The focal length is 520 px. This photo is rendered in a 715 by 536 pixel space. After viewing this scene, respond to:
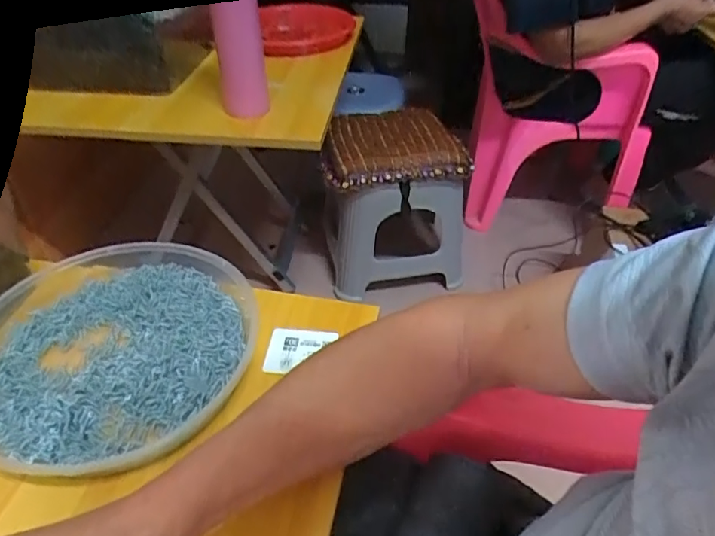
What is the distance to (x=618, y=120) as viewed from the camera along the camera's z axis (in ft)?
3.907

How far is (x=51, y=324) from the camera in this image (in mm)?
455

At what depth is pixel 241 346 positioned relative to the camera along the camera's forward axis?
0.439 meters

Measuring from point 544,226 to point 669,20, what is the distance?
0.547 meters

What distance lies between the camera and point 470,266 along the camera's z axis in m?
1.329

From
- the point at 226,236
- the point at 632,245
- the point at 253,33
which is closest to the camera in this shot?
the point at 253,33

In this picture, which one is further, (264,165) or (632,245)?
(264,165)

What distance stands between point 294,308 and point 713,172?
143.5cm

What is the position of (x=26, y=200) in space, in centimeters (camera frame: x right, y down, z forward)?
(-68.8, -14.0, 107.2)

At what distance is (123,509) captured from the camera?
0.264 m

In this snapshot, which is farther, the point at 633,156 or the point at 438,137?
the point at 633,156

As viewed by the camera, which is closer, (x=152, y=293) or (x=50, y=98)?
(x=152, y=293)

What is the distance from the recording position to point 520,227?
1.442 metres

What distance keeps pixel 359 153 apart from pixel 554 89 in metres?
0.517

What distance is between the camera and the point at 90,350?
443 mm

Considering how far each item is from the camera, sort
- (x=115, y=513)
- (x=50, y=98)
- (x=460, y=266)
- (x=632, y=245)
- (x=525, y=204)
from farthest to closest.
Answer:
(x=525, y=204) > (x=460, y=266) > (x=632, y=245) > (x=50, y=98) > (x=115, y=513)

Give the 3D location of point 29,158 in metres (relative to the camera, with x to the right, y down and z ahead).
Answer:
(-0.647, -0.216, 1.018)

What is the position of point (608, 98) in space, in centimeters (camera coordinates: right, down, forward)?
(54.1, -36.5, 112.8)

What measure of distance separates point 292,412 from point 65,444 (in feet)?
0.578

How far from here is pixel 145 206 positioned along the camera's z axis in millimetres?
1080

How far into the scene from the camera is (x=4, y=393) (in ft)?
1.310

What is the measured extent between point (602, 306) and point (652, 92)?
106.4 cm

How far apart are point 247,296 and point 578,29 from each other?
0.913 metres
